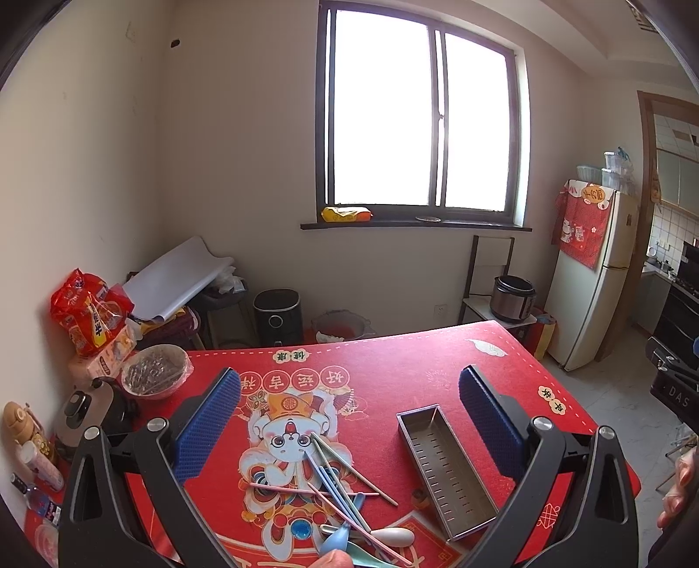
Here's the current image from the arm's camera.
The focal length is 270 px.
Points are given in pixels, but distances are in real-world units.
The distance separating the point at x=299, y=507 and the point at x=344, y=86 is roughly 65.3 inches.
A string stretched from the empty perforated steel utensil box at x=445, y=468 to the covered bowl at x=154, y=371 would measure 26.7 inches.
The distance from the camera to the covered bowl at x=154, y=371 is 20.2 inches.
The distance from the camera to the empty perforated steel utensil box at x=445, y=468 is 15.6 inches.
